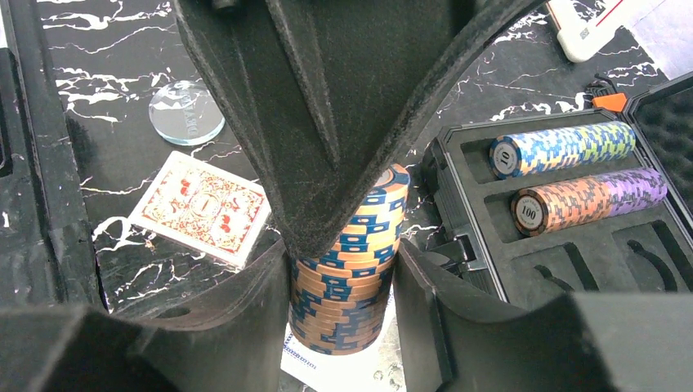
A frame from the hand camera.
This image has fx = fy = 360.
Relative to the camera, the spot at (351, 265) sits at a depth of 4.5 inches.
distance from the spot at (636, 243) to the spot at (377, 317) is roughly 12.3 inches
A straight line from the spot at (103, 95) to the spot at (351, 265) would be 12.3 inches long.
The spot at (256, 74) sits 3.4 inches from the camera.
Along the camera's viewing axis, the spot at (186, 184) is 10.9 inches out.
